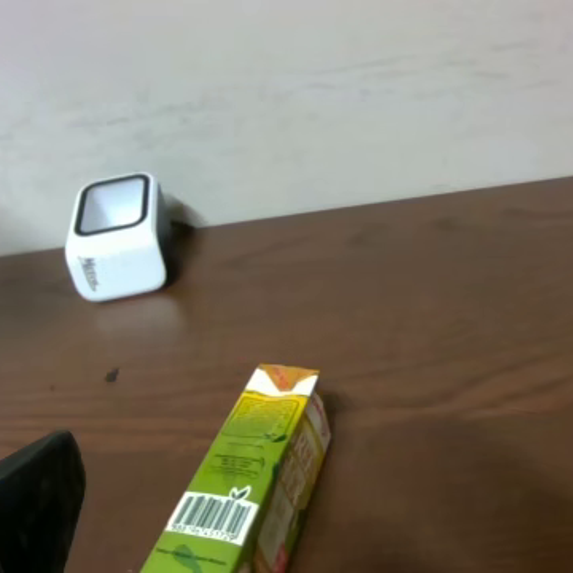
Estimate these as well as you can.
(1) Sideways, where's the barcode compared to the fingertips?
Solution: About 5.1 centimetres to the left, I think.
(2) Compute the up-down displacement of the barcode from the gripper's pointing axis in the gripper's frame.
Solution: Move 10.8 centimetres down.
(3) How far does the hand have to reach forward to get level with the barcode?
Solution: 8.5 centimetres forward.
